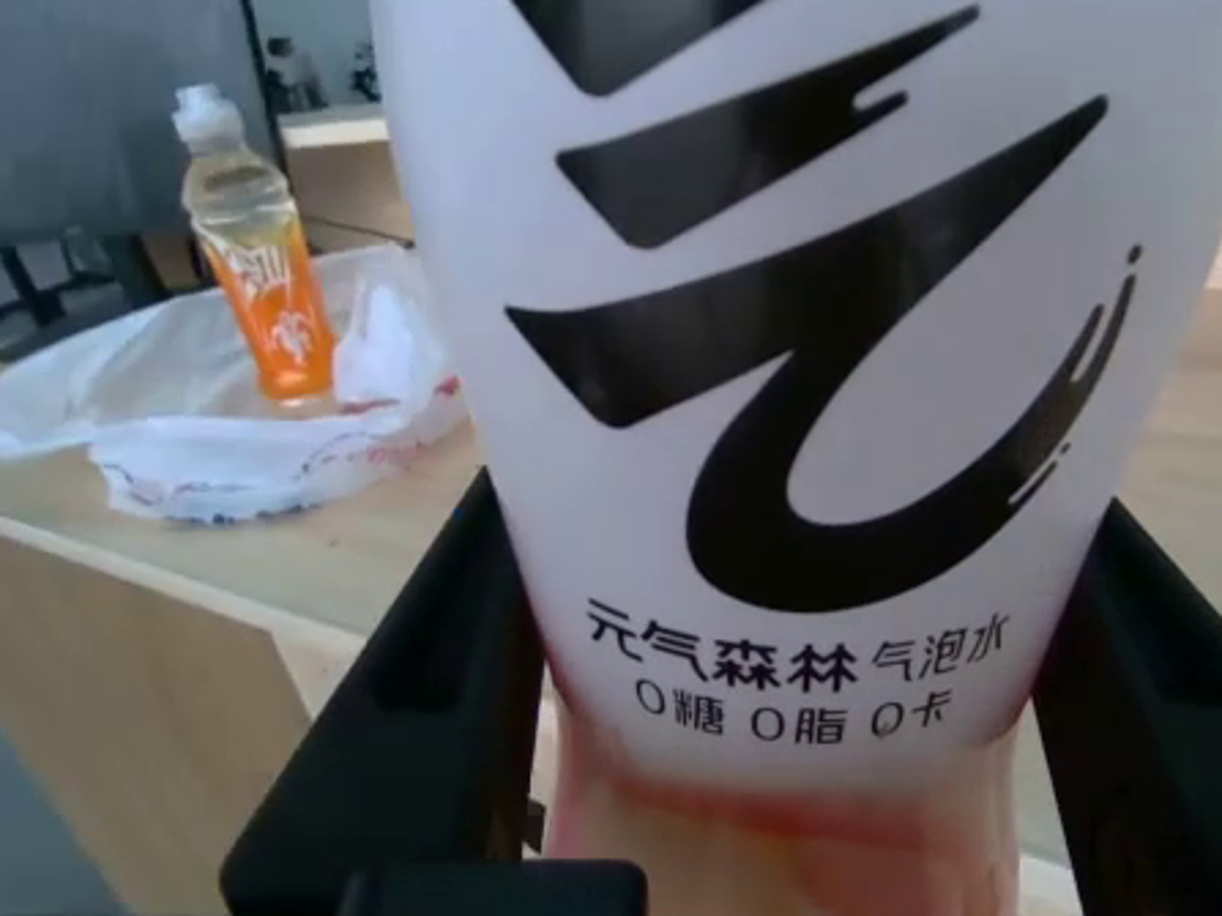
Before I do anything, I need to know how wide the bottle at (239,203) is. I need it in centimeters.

About 6.2 centimeters

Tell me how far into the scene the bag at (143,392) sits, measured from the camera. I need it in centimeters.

About 66.4 centimeters

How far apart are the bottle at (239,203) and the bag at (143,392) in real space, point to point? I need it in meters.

About 0.178 meters

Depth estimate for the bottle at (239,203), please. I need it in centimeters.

About 59.4 centimeters

